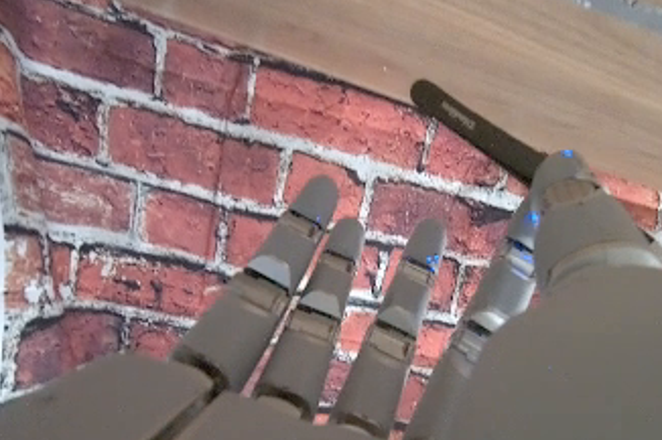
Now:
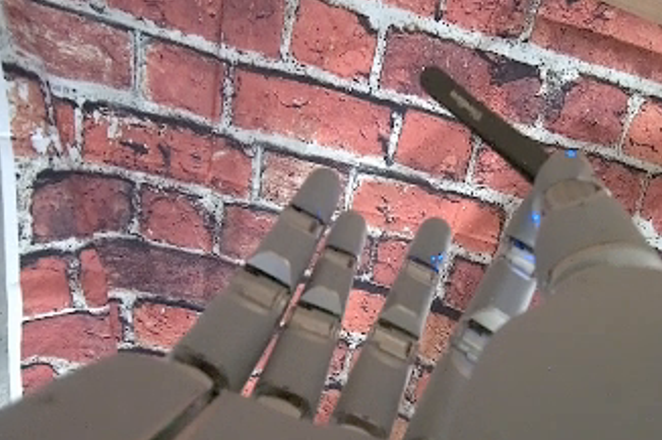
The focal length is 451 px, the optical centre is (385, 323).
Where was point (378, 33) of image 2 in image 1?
[366, 184]
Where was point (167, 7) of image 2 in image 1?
[168, 161]
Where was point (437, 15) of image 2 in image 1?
[419, 168]
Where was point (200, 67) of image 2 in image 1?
[196, 212]
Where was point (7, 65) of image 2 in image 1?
[8, 227]
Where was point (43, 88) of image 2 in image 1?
[42, 241]
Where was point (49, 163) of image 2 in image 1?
[40, 311]
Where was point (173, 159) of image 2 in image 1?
[165, 294]
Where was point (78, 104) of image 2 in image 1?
[75, 246]
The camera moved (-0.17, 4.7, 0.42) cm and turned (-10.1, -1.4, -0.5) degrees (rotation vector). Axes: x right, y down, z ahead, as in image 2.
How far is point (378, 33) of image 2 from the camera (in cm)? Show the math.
Same point in image 1: (366, 184)
Lens distortion: small, but non-square pixels can throw off triangulation
Estimated depth ≈ 47.0 cm
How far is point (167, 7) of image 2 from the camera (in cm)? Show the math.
Same point in image 1: (168, 161)
Lens distortion: small, but non-square pixels can throw off triangulation
Estimated depth ≈ 45.6 cm
